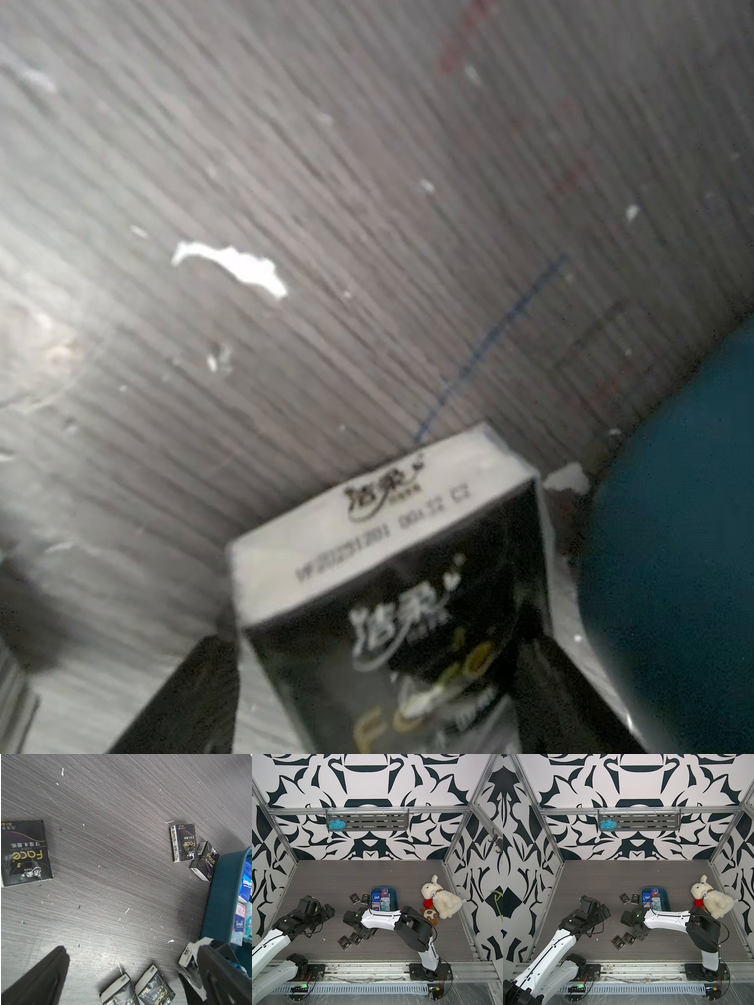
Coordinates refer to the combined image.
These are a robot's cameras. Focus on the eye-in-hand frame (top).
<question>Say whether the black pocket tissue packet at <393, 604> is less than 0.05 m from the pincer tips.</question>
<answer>yes</answer>
